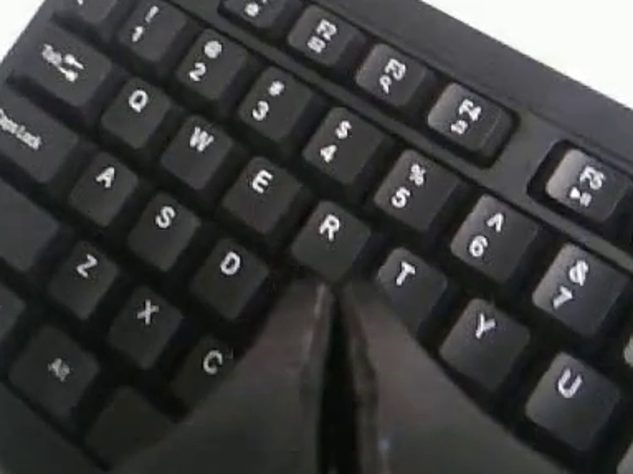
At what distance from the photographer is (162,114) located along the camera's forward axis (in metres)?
0.190

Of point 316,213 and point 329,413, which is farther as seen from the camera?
point 316,213

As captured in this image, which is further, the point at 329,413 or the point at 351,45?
the point at 351,45

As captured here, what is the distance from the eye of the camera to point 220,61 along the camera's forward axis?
189 millimetres

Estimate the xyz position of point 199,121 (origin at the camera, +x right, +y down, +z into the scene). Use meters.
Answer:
(-0.027, -0.027, 0.187)

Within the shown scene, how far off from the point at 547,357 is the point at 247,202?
0.233 feet

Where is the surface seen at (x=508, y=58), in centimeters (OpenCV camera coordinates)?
(4.2, -3.9, 17.6)

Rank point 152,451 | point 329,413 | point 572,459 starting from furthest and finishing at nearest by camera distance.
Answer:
point 572,459
point 329,413
point 152,451

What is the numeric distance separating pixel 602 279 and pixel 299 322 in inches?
3.30

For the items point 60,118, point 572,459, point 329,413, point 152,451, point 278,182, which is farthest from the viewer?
point 60,118

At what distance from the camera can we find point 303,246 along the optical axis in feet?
0.579

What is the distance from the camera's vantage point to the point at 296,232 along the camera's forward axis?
180 millimetres

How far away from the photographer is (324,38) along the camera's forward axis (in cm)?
18.3

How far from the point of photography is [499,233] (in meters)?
0.167

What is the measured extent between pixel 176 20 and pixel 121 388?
86 millimetres

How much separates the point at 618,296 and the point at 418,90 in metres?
0.059

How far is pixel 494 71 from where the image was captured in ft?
0.577

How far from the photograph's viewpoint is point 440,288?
0.554 feet

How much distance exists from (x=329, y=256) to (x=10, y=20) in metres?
0.123

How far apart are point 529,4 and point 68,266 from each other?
5.01 inches

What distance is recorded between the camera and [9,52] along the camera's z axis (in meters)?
0.207

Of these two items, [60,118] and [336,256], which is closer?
[336,256]

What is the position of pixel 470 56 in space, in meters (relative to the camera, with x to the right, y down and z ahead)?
(0.034, -0.040, 0.178)
